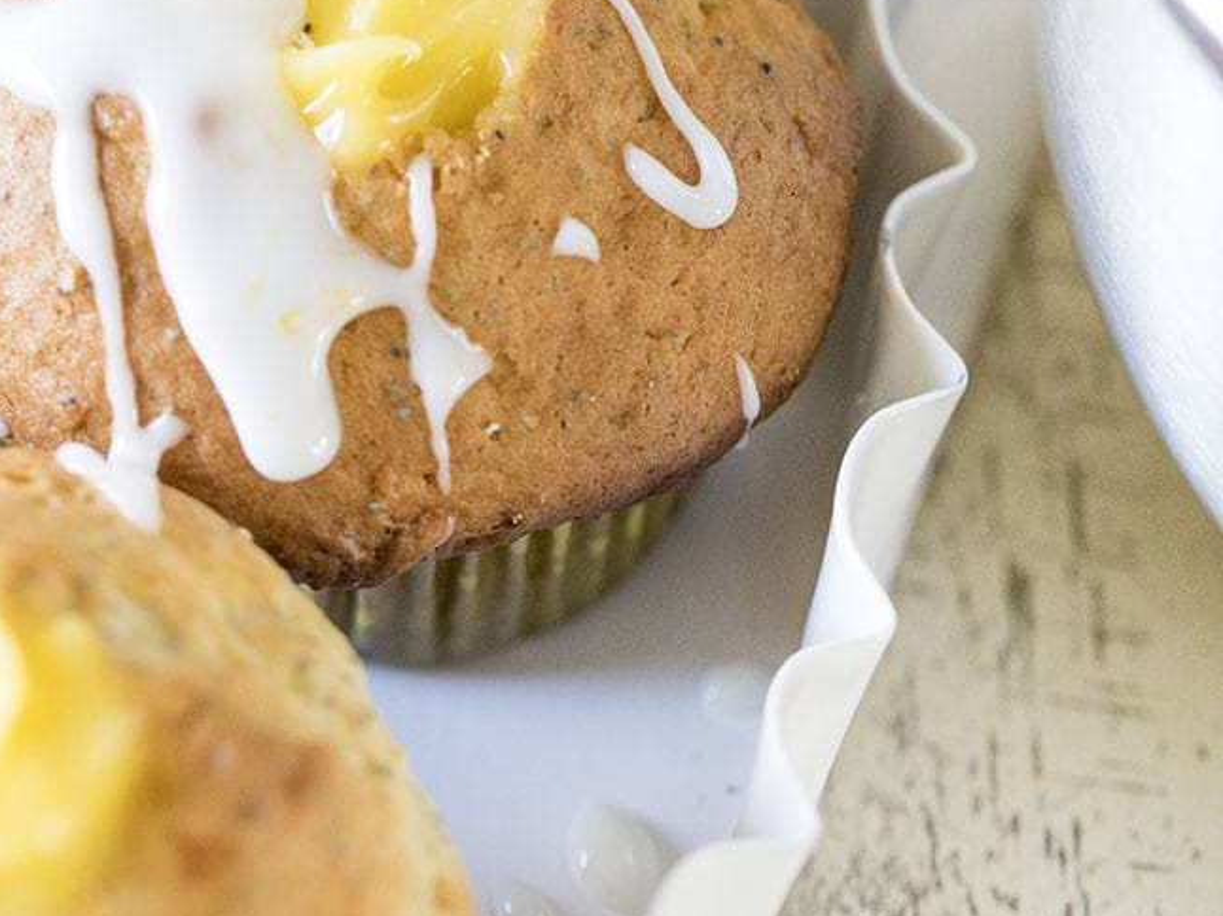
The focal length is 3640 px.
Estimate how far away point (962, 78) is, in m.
0.383
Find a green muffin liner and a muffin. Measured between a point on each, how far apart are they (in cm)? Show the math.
Green muffin liner: pixel (500, 589), depth ~ 33.1 cm
Muffin: pixel (356, 158), depth ~ 30.6 cm
Offset in the image plane ~ 4.2 cm
Depth offset = 33.1 - 30.6 = 2.5 cm
Straight-line distance = sqrt(offset in the image plane**2 + depth offset**2) = sqrt(4.2**2 + 2.5**2) = 4.9 cm
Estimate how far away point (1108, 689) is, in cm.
35.2
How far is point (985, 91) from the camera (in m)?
0.383
